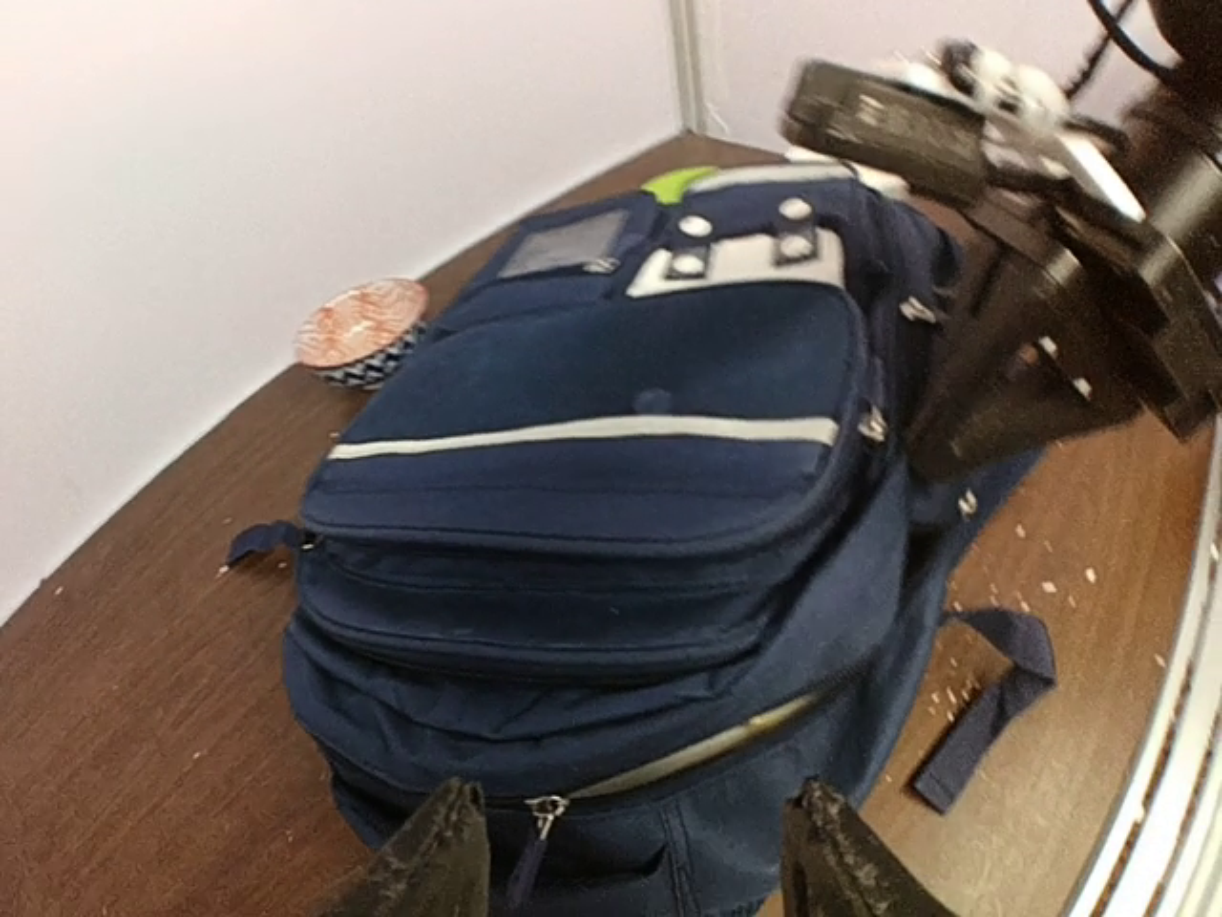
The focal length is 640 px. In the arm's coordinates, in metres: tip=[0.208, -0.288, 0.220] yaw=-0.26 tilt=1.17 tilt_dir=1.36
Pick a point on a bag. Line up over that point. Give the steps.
Bag: pixel (625, 554)
Where the gripper would land: (678, 889)
Error right in the image ≈ -0.007 m
Error up in the image ≈ 0.079 m
Image right, in the arm's axes = (cos(yaw), sin(yaw)) = (cos(-0.26), sin(-0.26)) = (0.966, -0.257)
Image up, in the arm's axes = (-sin(yaw), cos(yaw)) = (0.257, 0.966)
Move = error right * image right + error up * image up = -0.007 * (0.966, -0.257) + 0.079 * (0.257, 0.966) = (0.014, 0.078) m
Goal = tip + move = (0.208, -0.288) + (0.014, 0.078) = (0.222, -0.210) m
Distance to move = sqrt(0.014^2 + 0.078^2) = 0.079 m
Lined up before moving (within 0.02 m)? 0.079 >= 0.02, so no
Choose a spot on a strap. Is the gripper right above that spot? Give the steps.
Strap: pixel (1020, 639)
Where the gripper would land: (678, 889)
Error right in the image ≈ 0.184 m
Error up in the image ≈ 0.112 m
Image right, in the arm's axes = (cos(yaw), sin(yaw)) = (cos(-0.26), sin(-0.26)) = (0.966, -0.257)
Image up, in the arm's axes = (-sin(yaw), cos(yaw)) = (0.257, 0.966)
Move = error right * image right + error up * image up = 0.184 * (0.966, -0.257) + 0.112 * (0.257, 0.966) = (0.207, 0.061) m
Goal = tip + move = (0.208, -0.288) + (0.207, 0.061) = (0.415, -0.227) m
Distance to move = sqrt(0.207^2 + 0.061^2) = 0.216 m
Lined up (within 0.02 m)? 0.216 >= 0.02, so no
